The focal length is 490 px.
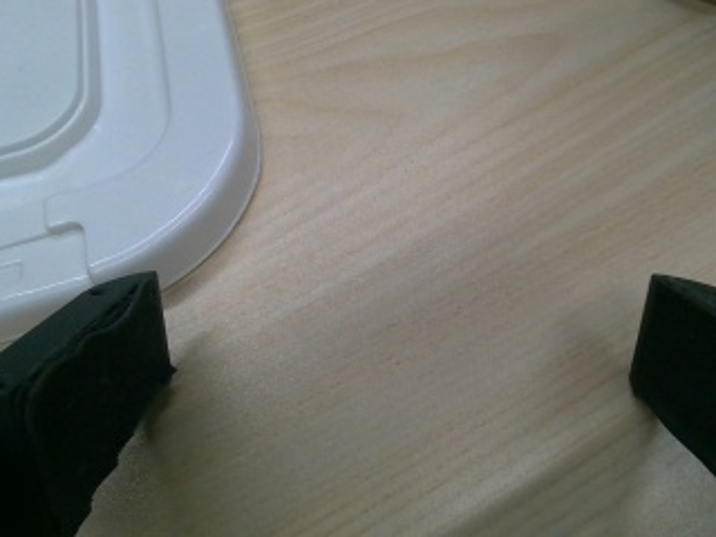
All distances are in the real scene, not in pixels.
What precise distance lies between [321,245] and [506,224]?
4.4 cm

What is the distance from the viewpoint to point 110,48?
0.425 feet

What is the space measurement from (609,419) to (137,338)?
8.8cm

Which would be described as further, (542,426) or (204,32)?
(204,32)

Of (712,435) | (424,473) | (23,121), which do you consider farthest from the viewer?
(23,121)

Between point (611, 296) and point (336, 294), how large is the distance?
6.0cm

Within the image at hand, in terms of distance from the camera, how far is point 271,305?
4.14 inches

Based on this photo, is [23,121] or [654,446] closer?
[654,446]

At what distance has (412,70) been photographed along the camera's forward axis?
136mm

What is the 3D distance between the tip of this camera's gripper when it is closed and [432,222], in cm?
2.0

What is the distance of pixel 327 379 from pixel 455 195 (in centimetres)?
5.3

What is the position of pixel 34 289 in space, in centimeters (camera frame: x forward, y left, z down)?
(9.5, 6.4, 0.4)

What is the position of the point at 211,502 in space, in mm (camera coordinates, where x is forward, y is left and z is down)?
(88, 27, 43)

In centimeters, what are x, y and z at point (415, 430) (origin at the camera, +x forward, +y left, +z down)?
(9.4, -1.1, 3.1)

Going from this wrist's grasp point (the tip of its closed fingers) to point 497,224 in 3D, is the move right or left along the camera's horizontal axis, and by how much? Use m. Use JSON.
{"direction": "right", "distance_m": 0.024}

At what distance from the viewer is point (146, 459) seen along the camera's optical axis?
91 mm

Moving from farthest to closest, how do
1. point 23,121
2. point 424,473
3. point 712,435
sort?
point 23,121 > point 424,473 > point 712,435

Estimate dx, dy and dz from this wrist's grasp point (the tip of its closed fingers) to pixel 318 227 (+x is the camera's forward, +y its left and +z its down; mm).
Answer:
(0, 18, -17)

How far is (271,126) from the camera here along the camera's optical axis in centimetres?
12.7

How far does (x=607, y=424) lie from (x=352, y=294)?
0.057 metres

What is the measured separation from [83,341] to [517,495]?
7.7 cm

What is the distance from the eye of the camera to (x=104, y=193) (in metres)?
0.103

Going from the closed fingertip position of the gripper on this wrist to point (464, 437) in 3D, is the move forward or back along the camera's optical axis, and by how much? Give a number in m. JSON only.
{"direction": "back", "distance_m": 0.020}

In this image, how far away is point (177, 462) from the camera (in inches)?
3.59

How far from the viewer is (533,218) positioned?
11.5 cm

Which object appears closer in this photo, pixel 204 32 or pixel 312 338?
pixel 312 338

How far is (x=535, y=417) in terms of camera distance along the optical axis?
3.74 inches
